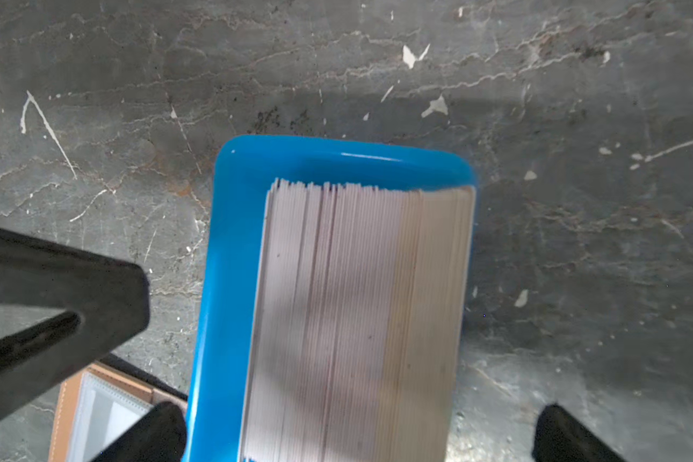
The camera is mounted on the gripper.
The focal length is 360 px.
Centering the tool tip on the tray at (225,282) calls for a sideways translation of 5cm to the left.
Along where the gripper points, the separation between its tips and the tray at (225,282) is 5cm.
